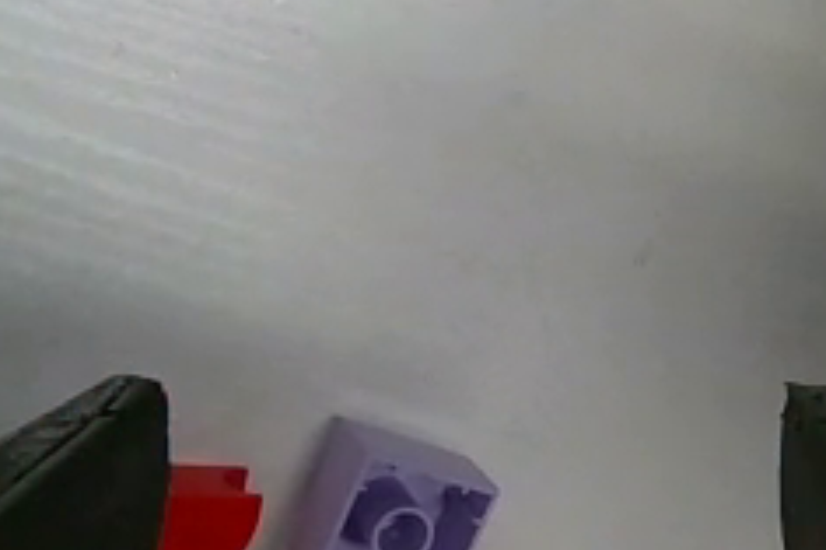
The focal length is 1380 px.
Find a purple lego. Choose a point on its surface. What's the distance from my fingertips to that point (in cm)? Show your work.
Where the fingertips would meet: pixel (466, 414), depth: about 14.9 cm
Purple lego: pixel (390, 516), depth: about 27.9 cm
Ahead = object depth - fingertip depth = 27.9 - 14.9 = 13.0 cm
Right of the fingertips: about -2.0 cm
Down from the fingertips: about 3.5 cm
Distance = sqrt(ahead^2 + right^2 + down^2) = sqrt(13.0^2 + (-2.0)^2 + 3.5^2) = 13.6 cm
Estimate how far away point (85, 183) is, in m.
0.262
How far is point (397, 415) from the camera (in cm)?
29.9
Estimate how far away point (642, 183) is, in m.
0.309
